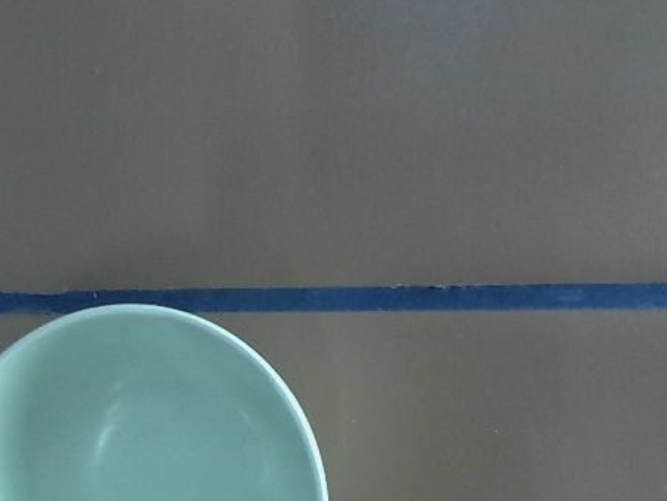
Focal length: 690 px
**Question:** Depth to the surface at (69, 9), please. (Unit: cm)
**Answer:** ~31 cm

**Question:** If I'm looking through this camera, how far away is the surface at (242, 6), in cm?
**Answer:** ~30 cm

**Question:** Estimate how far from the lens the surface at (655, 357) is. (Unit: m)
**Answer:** ~0.26 m

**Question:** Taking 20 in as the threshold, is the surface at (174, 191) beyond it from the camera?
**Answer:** no

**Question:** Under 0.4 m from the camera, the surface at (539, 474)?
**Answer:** yes

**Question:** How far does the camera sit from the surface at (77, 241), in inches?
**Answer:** ~12 in

